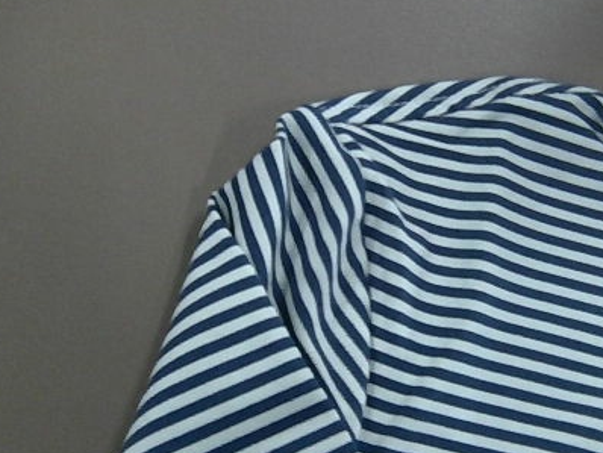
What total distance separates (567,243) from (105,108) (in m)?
0.148

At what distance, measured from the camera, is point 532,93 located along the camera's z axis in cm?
22.3

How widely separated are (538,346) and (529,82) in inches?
3.31

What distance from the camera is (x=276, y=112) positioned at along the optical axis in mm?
221

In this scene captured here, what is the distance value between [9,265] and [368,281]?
0.332ft

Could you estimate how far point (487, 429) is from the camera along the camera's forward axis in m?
0.199

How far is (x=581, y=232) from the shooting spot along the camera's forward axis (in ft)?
0.731

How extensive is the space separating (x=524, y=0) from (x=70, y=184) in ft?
0.531

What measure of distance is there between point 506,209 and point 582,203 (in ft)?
0.093

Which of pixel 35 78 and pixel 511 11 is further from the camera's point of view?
pixel 511 11

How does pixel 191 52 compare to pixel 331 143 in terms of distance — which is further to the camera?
pixel 191 52

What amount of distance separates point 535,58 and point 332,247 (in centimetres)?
10.4

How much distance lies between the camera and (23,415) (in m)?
0.188

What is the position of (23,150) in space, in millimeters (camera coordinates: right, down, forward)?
(-81, -22, 208)

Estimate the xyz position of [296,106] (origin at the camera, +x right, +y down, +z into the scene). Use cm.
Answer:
(-0.2, -3.7, 22.3)

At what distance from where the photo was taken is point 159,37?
0.223m

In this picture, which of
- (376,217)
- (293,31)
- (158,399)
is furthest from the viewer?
(293,31)

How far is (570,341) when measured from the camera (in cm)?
21.1

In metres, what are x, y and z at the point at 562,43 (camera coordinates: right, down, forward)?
(0.089, -0.063, 0.242)

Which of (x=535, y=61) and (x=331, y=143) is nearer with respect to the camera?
(x=331, y=143)

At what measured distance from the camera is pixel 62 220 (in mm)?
204

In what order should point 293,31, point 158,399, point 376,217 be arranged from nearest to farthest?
point 158,399 → point 376,217 → point 293,31

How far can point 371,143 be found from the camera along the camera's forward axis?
213mm
